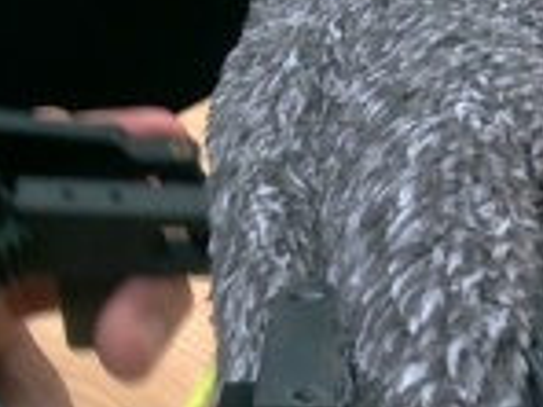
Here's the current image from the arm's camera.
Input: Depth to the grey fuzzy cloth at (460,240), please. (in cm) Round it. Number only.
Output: 8
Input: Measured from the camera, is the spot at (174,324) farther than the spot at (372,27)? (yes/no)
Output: yes
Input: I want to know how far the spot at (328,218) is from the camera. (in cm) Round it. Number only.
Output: 10
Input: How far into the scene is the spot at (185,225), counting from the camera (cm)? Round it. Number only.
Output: 18
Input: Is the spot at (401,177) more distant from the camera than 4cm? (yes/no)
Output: yes
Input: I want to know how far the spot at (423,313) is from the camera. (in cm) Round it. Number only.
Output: 8
